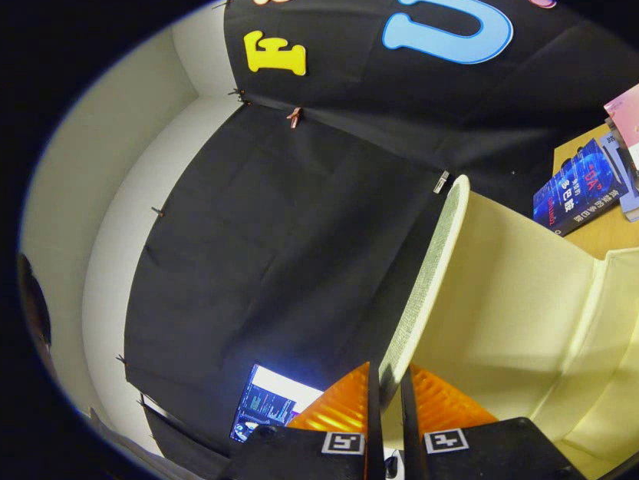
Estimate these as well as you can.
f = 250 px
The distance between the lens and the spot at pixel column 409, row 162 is 101.0 centimeters.
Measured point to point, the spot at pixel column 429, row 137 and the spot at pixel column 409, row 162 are 16.3 centimeters apart.
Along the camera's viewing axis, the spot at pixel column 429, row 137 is 89.3 centimeters out.
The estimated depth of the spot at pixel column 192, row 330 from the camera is 93.5 centimeters.
